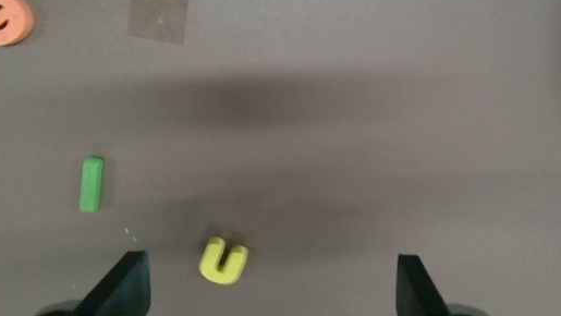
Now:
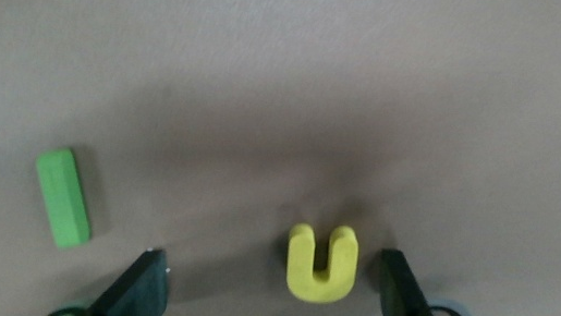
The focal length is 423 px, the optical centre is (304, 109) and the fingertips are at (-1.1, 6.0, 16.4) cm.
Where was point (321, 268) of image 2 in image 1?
[221, 264]
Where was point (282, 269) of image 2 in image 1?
[200, 258]
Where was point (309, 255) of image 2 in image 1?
[216, 255]
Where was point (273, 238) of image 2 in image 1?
[200, 241]
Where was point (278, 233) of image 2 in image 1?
[203, 239]
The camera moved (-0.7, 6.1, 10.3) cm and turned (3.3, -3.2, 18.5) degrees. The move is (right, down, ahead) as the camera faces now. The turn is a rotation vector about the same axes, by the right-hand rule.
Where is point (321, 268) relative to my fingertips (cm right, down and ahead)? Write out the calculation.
In image 1: (221, 264)
Lens distortion: small
With the camera's turn undone = (221, 264) rotated by (-3.3, 3.2, -18.5) degrees = (301, 306)
Parallax in y = 306 - 268 = 38 px
Pixels from centre = 306 - 109 = 197 px
Depth = (focal length × move down - pixels from centre × move ahead) / parallax = (423 × 6.1 - 197 × 10.3) / 38 = (2580.3 - 2029.1) / 38 = 551.2 / 38 = 14.5 cm
Right of the camera = (x - centre x) × depth / focal length = (321 - 304) × 14.5 / 423 = 0.6 cm
Down from the camera = (y - centre y) × depth / focal length = (268 - 109) × 14.5 / 423 = 5.5 cm
From the fingertips = (right, down, depth) - fingertips = (0.6, 5.5, 14.5) - (-1.1, 6.0, 16.4) = (1.7, -0.5, -1.9) cm
Between the fingers? yes
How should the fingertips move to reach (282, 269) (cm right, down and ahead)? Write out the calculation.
In image 1: (200, 258)
Lens distortion: small
With the camera's turn undone = (200, 258) rotated by (-3.3, 3.2, -18.5) degrees = (279, 306)
Parallax in y = 306 - 269 = 37 px
Pixels from centre = 306 - 109 = 197 px
Depth = (focal length × move down - pixels from centre × move ahead) / parallax = (423 × 6.1 - 197 × 10.3) / 37 = (2580.3 - 2029.1) / 37 = 551.2 / 37 = 14.9 cm
Right of the camera = (x - centre x) × depth / focal length = (282 - 304) × 14.9 / 423 = -0.8 cm
Down from the camera = (y - centre y) × depth / focal length = (269 - 109) × 14.9 / 423 = 5.6 cm
From the fingertips = (right, down, depth) - fingertips = (-0.8, 5.6, 14.9) - (-1.1, 6.0, 16.4) = (0.3, -0.4, -1.5) cm
Between the fingers? yes
